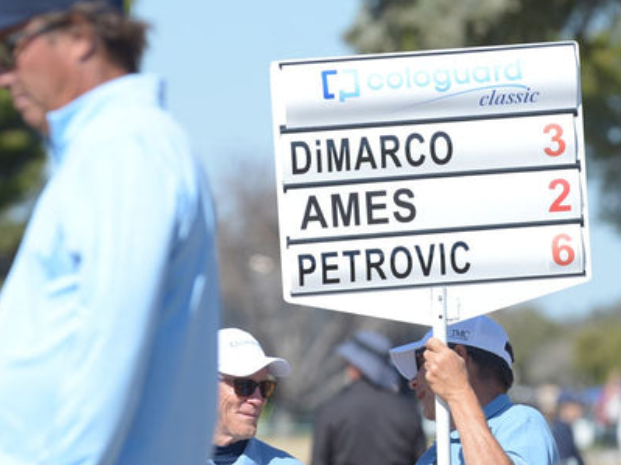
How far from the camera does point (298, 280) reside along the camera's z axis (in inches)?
468

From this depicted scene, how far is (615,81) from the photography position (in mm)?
73284

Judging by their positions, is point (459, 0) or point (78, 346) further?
point (459, 0)

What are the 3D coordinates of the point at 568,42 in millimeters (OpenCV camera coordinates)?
(847, -623, 12214)

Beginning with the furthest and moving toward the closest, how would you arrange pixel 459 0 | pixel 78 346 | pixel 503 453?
1. pixel 459 0
2. pixel 503 453
3. pixel 78 346

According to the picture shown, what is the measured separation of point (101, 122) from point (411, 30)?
47972mm

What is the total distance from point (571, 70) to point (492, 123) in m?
0.31

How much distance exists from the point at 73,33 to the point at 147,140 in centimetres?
32

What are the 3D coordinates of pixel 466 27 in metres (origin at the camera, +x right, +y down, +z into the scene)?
(2.15, -2.83, 51.43)

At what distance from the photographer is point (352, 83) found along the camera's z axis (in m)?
12.0

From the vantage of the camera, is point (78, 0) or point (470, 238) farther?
point (470, 238)

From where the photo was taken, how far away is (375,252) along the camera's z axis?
11.9 metres

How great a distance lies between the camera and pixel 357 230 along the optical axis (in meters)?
11.9

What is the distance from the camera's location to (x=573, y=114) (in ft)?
39.9

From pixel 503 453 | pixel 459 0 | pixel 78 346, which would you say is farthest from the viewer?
pixel 459 0

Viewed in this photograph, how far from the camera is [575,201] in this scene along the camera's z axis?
39.6ft

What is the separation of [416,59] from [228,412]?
1.32m

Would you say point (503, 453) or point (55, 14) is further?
point (503, 453)

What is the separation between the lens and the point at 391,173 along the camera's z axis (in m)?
12.0

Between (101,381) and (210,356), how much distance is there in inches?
23.1

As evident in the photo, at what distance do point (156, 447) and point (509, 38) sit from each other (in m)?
46.6

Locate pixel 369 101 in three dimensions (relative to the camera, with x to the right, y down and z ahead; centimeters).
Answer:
(19, -42, 1204)

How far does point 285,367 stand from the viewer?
12.4 metres
